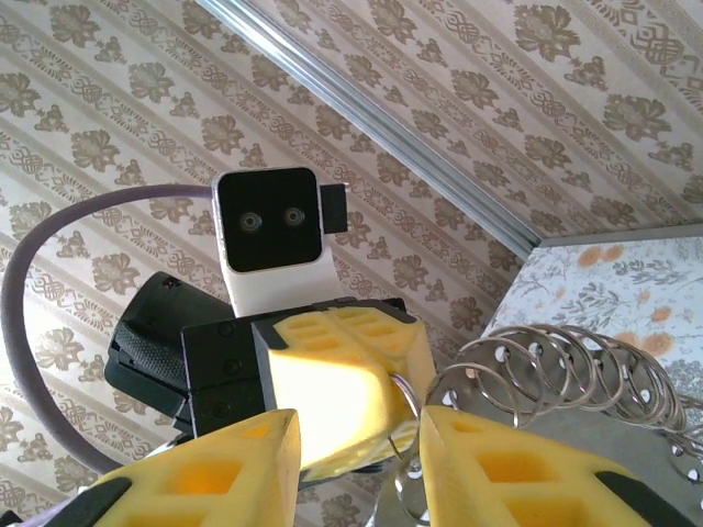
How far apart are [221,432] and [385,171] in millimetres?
735

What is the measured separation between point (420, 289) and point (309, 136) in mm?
339

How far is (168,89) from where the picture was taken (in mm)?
695

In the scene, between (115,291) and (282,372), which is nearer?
(282,372)

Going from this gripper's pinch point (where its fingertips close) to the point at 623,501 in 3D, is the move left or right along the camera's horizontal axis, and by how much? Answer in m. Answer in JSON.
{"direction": "right", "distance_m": 0.034}

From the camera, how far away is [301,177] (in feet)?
0.589

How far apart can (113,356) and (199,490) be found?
0.194m

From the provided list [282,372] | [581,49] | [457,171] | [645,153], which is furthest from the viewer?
[457,171]

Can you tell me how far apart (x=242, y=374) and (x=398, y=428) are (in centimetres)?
8.4

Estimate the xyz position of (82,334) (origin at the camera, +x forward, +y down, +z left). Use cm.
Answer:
(66.4, 11.1, 42.5)

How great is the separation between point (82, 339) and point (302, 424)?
27.20 inches

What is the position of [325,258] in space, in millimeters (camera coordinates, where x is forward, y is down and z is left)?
(188, -2, 13)

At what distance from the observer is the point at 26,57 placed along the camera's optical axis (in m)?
0.645

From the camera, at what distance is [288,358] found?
0.388 ft

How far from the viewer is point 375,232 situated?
30.58 inches

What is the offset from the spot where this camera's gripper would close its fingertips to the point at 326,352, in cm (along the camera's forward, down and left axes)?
(2.5, -1.1, 0.9)

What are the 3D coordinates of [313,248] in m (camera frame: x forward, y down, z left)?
(0.185, -0.006, 0.018)

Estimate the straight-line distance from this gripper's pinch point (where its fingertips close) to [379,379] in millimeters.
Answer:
14

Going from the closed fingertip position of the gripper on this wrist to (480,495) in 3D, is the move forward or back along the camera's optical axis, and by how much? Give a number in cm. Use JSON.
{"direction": "back", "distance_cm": 3.5}

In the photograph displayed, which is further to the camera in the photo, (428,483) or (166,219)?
(166,219)

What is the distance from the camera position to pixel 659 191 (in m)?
0.525

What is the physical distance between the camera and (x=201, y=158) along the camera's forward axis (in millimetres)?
708

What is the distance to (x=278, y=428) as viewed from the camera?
0.258 feet

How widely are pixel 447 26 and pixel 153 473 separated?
55.2 centimetres

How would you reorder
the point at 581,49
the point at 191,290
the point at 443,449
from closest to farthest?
1. the point at 443,449
2. the point at 191,290
3. the point at 581,49

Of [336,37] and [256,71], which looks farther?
[256,71]

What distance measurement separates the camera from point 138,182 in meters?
0.685
